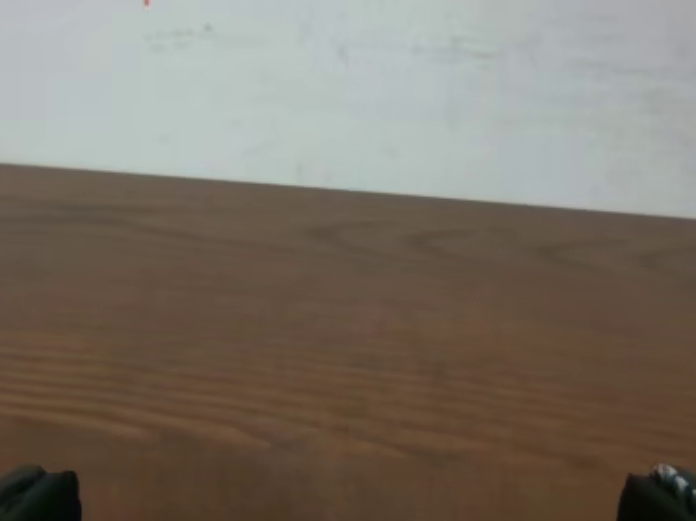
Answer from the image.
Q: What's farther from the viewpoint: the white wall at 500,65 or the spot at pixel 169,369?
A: The white wall at 500,65.
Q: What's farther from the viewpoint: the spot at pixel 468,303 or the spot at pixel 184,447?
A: The spot at pixel 468,303.
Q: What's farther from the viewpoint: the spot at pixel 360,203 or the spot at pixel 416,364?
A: The spot at pixel 360,203.
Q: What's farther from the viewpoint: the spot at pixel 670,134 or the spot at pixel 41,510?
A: The spot at pixel 670,134.
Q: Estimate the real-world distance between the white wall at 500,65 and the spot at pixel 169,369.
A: 385 mm.
